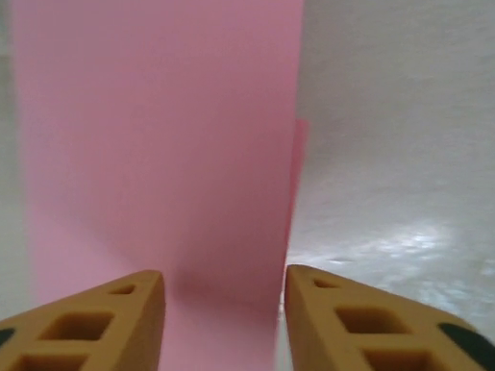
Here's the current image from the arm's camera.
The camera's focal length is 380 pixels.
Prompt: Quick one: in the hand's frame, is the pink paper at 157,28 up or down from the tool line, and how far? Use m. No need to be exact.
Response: up: 0.06 meters

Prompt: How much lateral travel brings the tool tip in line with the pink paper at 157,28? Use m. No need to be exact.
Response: left: 0.02 meters

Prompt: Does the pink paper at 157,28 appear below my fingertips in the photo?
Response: no

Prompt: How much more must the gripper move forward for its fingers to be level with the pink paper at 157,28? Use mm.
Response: approximately 42 millimeters

